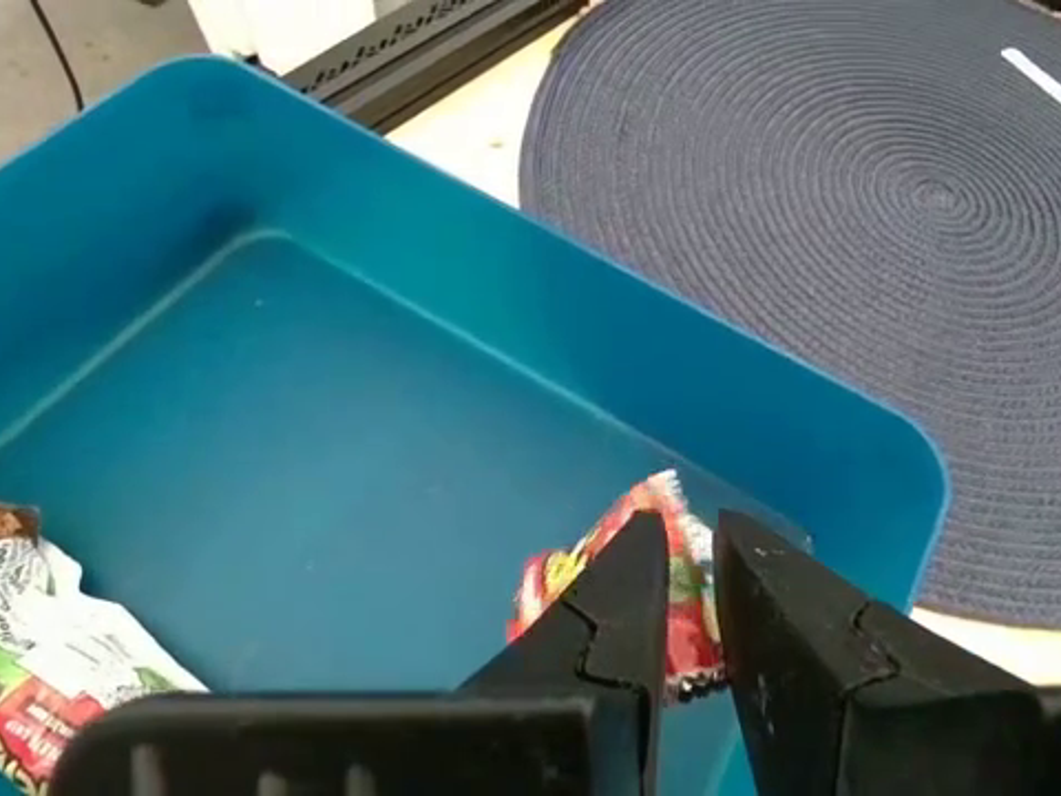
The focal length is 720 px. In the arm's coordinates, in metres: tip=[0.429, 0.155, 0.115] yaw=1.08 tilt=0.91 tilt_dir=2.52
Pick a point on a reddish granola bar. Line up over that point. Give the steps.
Reddish granola bar: at (688, 629)
Where the gripper would land: (587, 680)
Error right in the picture ≈ -0.001 m
Error up in the picture ≈ -0.015 m, ignoring height (the point only appears above the landing spot because of the viewpoint)
Picture right, in the arm's axes = (cos(yaw), sin(yaw)) = (cos(1.08), sin(1.08)) = (0.471, 0.882)
Picture up, in the arm's axes = (-sin(yaw), cos(yaw)) = (-0.882, 0.471)
Move = error right × picture right + error up × picture up = -0.001 × (0.471, 0.882) + (-0.015) × (-0.882, 0.471) = (0.013, -0.008) m
Target = tip + move = (0.429, 0.155) + (0.013, -0.008) = (0.442, 0.147) m
Length of the move = √(0.013² + (-0.008)²) = 0.015 m
Lined up already (within 0.02 m)? 0.015 < 0.02, so yes
